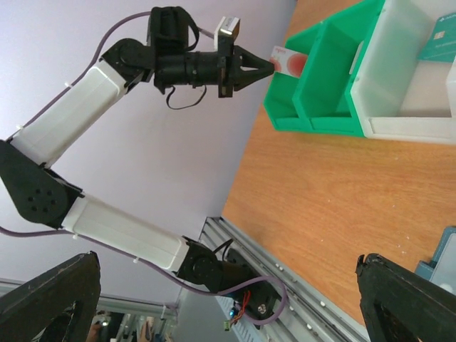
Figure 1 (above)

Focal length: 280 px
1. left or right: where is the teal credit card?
right
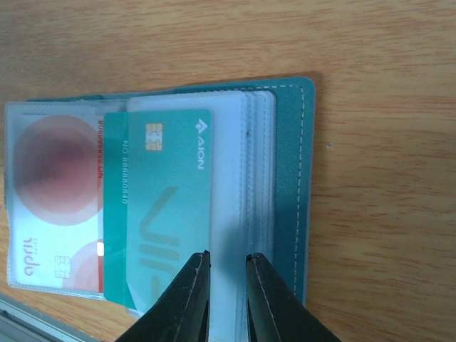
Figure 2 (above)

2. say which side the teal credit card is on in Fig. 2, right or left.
left
